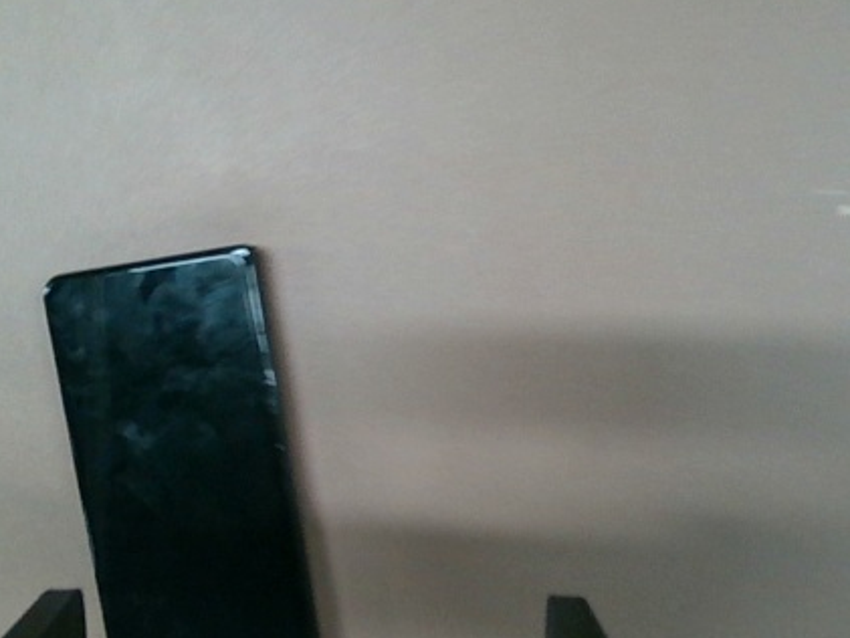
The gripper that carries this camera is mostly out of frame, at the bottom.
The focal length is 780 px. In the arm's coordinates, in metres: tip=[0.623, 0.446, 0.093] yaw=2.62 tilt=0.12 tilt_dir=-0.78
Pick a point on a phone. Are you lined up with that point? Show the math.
Phone: pixel (188, 489)
Where the gripper would land: (374, 484)
Gap right in the picture ~ -0.061 m
Gap up in the picture ~ 0.001 m
Picture right, in the arm's axes = (cos(yaw), sin(yaw)) = (cos(2.62), sin(2.62)) = (-0.867, 0.498)
Picture up, in the arm's axes = (-sin(yaw), cos(yaw)) = (-0.498, -0.867)
Move = gap right * picture right + gap up * picture up = -0.061 * (-0.867, 0.498) + 0.001 * (-0.498, -0.867) = (0.052, -0.031) m
New position = tip + move = (0.623, 0.446) + (0.052, -0.031) = (0.675, 0.415) m
Distance to move = sqrt(0.052**2 + (-0.031)**2) = 0.061 m
Lined up (within 0.02 m)? 0.061 >= 0.02, so no
